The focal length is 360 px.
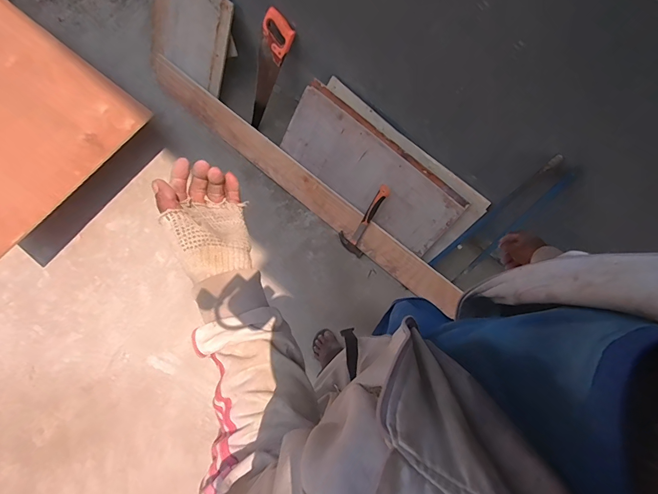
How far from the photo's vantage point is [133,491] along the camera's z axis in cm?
133.3

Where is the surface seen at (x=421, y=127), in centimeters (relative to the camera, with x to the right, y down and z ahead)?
(31.2, -40.0, 118.9)

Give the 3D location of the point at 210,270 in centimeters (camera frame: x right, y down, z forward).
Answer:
(-12.9, 2.6, 40.4)

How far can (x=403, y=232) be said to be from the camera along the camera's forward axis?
1.359m

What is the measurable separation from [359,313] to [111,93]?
126.1cm

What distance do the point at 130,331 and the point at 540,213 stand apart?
1488 millimetres

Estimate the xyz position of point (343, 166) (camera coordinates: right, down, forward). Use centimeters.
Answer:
(5.7, -30.9, 138.8)

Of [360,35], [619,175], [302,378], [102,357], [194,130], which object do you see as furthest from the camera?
[194,130]

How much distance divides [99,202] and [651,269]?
1.815 meters

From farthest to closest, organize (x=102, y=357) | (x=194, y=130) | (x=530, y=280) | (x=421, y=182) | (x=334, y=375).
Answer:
(x=194, y=130)
(x=102, y=357)
(x=421, y=182)
(x=334, y=375)
(x=530, y=280)

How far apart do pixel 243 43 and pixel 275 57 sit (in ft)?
0.815

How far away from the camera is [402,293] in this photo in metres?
1.431

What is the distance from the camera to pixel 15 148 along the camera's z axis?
4.511 ft

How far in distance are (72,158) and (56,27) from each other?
1001mm

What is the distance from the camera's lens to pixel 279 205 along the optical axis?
5.138 feet

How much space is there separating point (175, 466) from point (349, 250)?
997 millimetres

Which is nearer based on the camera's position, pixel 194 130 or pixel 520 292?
pixel 520 292

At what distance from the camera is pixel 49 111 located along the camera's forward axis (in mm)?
1415

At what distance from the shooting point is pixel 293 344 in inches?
16.36

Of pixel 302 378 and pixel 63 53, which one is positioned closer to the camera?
pixel 302 378

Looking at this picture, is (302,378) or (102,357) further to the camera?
(102,357)

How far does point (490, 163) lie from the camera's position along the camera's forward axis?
1.092m

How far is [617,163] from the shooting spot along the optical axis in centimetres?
75.6
